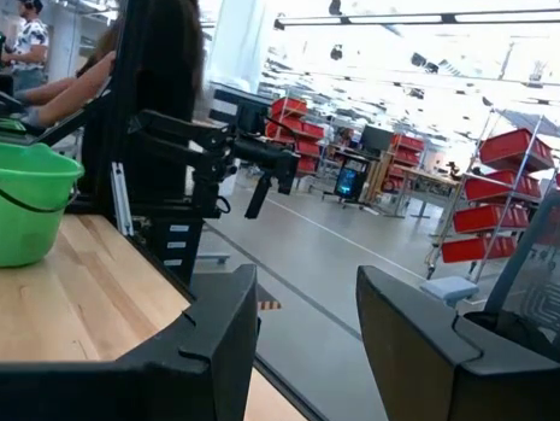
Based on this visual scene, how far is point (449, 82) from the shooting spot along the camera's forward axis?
14.615ft

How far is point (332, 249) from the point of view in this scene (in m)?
3.724

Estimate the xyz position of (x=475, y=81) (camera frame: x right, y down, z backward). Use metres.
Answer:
(2.113, -1.398, -4.250)

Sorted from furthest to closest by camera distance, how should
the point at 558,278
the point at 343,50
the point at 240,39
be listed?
the point at 343,50 → the point at 240,39 → the point at 558,278

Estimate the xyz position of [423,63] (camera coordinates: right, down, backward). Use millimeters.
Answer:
(1666, -1712, -4564)

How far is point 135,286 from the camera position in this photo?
1.805ft

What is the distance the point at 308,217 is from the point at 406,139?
156.4cm

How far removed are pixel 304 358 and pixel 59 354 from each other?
1.745 m

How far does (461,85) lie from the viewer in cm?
437.7

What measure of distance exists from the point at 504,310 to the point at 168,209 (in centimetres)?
98.4

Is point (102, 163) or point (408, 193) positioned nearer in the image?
point (102, 163)

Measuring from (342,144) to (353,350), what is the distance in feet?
10.921

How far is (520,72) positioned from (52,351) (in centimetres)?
470.9

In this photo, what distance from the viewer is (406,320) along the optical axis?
0.247 ft

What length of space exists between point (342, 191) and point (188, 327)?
515.5 cm

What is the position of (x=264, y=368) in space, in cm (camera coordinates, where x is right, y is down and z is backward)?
(-1.8, 17.6, -43.4)

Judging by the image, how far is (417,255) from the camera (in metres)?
4.215

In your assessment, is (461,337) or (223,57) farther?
(223,57)

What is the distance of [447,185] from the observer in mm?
4729

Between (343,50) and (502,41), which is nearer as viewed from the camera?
(502,41)

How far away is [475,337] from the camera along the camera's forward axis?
2.63 inches

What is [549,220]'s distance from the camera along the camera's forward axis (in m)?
1.101

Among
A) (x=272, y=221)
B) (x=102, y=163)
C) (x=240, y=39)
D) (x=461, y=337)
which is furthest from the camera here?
(x=240, y=39)
